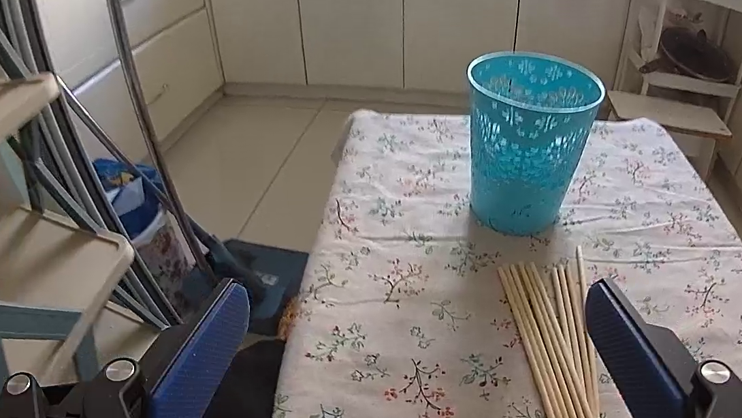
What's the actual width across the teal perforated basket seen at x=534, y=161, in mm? around 113 millimeters
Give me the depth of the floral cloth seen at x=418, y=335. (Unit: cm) around 33.8 centimeters
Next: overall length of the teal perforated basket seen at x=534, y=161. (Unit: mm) around 196 millimeters
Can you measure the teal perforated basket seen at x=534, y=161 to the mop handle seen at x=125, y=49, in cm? around 50.3 centimeters
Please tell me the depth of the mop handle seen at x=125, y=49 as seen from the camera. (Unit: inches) around 16.9 inches
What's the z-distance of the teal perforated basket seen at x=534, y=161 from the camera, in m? around 0.374 meters
